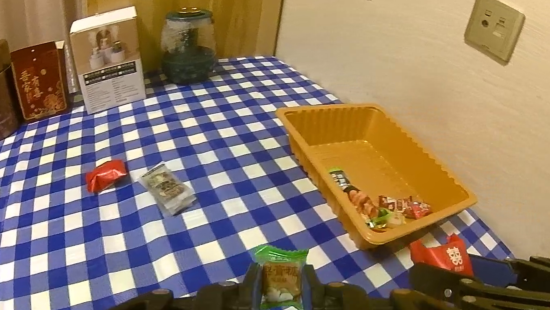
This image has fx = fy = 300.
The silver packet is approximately 42 millimetres in width.
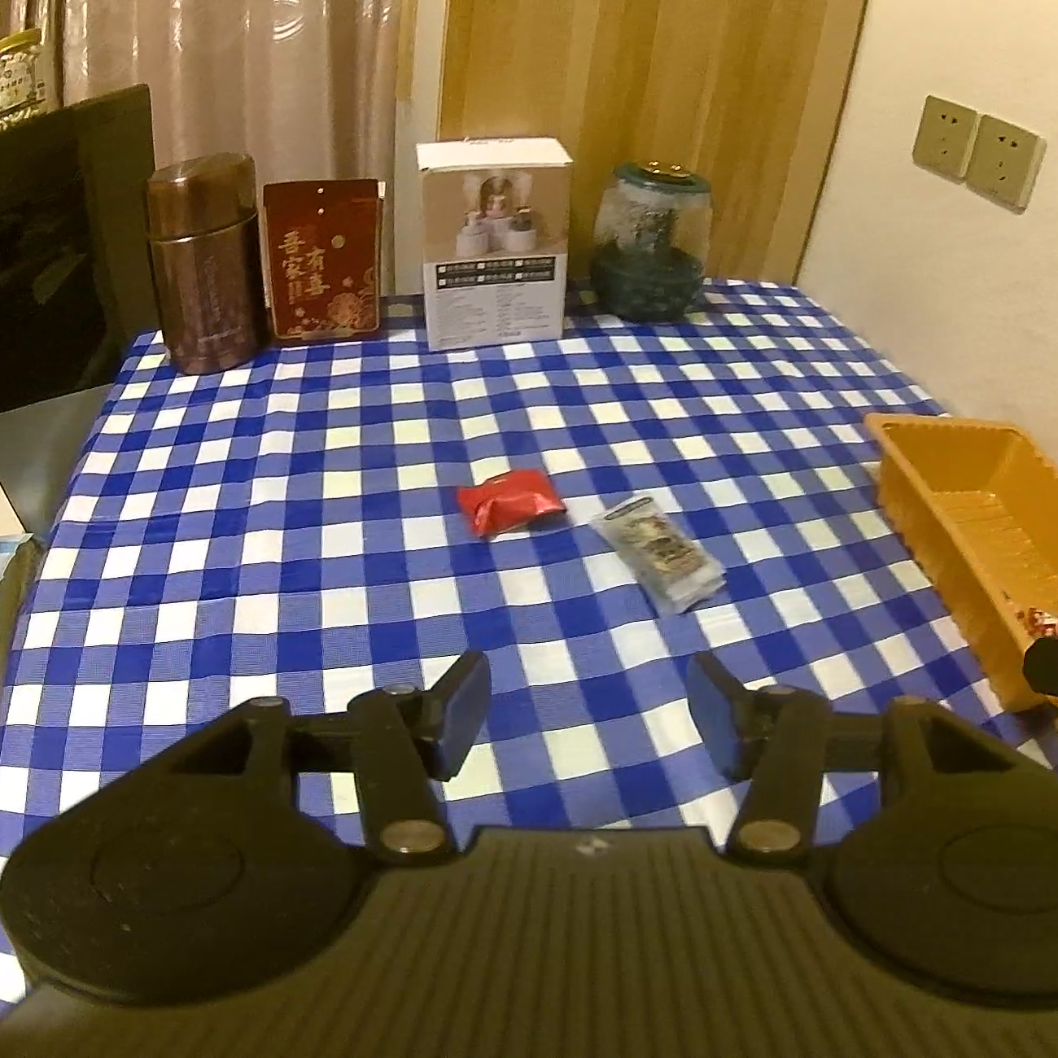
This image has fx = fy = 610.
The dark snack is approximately 42 millimetres in width.
